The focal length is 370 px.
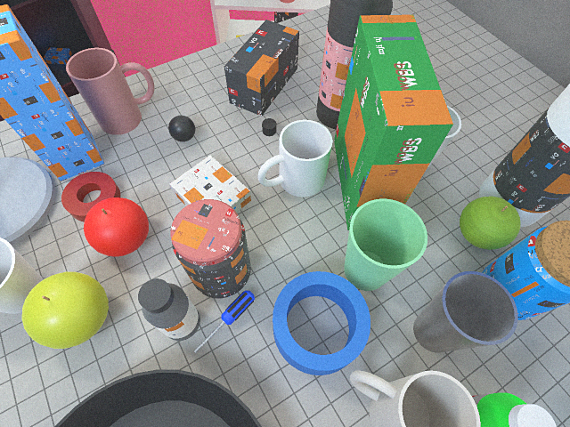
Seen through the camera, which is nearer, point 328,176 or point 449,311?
point 449,311

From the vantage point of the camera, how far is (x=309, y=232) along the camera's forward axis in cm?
50.2

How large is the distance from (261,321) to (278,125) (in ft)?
1.024

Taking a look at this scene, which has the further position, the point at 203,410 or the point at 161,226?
the point at 161,226

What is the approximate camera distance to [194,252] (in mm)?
354

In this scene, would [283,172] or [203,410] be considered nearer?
[203,410]

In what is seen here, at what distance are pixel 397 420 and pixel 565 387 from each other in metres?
0.249

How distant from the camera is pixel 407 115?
32.9 centimetres

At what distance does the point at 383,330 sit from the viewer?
440 mm

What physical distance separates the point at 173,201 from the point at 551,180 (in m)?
0.476

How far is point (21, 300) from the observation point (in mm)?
420

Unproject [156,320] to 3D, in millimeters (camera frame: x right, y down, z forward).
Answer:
(-125, 104, 356)

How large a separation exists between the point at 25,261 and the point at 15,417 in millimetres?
164

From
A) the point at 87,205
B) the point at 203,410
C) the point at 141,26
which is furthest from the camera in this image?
the point at 141,26

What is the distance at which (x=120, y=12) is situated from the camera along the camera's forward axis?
86.97 inches

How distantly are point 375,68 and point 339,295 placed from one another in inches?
9.79

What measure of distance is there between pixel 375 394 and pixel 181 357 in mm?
217

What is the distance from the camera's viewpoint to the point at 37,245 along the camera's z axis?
1.592 ft

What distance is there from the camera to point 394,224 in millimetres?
422

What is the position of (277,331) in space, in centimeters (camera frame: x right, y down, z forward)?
(-0.8, 12.5, 39.1)

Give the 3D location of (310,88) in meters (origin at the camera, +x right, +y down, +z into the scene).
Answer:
(0.044, -0.217, 0.637)

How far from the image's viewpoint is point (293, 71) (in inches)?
25.49

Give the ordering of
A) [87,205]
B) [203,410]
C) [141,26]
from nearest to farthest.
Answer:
[203,410], [87,205], [141,26]
